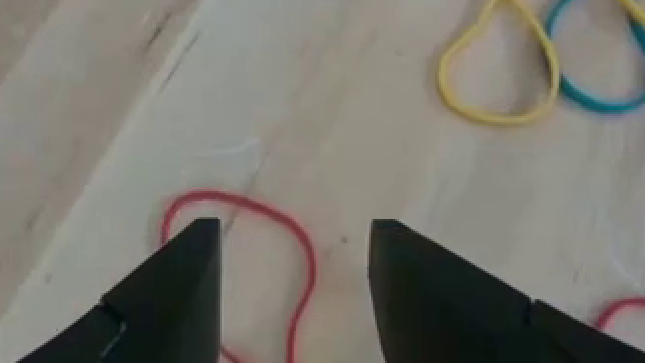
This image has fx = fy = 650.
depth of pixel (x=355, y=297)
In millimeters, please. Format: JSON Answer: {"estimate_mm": 192}
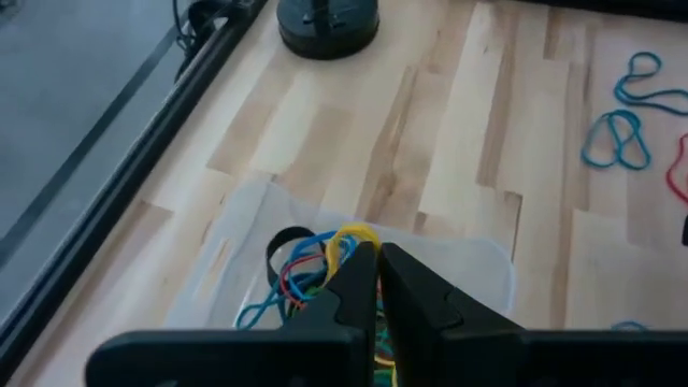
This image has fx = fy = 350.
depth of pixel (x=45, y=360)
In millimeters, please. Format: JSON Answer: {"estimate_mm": 284}
